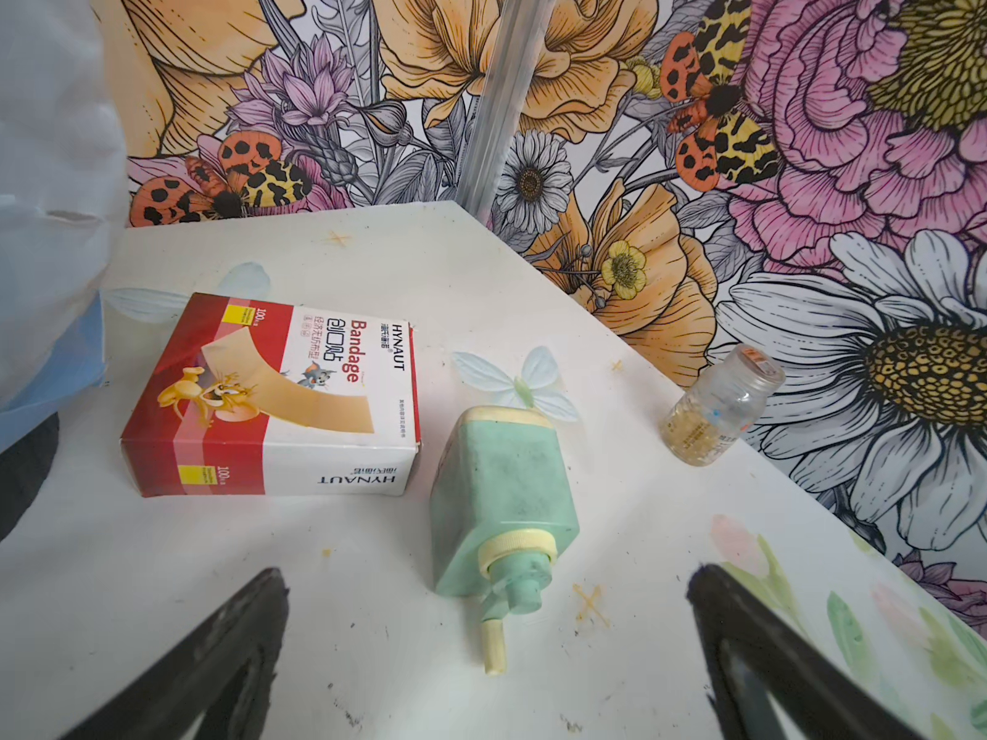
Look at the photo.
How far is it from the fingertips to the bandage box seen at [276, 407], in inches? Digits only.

6.6

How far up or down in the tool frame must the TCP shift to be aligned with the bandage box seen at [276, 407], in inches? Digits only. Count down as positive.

1.2

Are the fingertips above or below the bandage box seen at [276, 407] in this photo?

below

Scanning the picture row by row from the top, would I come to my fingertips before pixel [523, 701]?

yes

